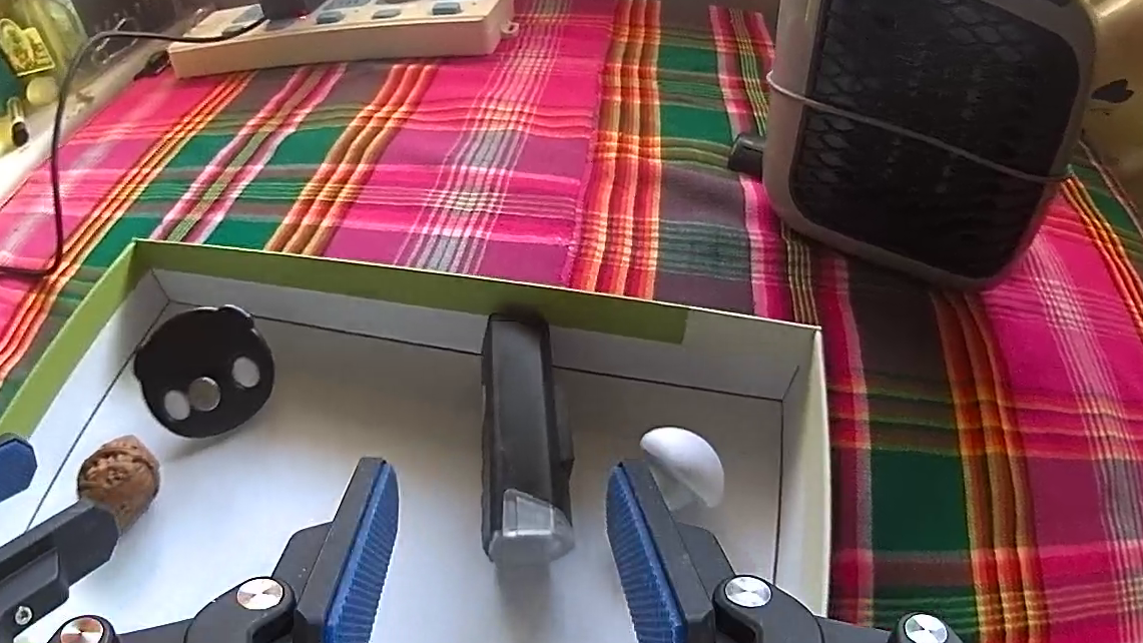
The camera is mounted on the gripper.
### Of the grey heater at x=931, y=101 or the brown walnut at x=122, y=471, which would a left-moving sweep hit last?
the brown walnut

### Suppose the grey heater at x=931, y=101 is pushed on its left side, camera view. Does it slide toward the black bar at x=524, y=429?
no

### If this image were projected onto a thin screen and watched from behind the screen, would the black bar at x=524, y=429 appear to the left or right of the brown walnut at x=122, y=471?
left

### Rotate this image 180 degrees: would the brown walnut at x=122, y=471 then appear higher than the black disc at x=201, y=368?
yes

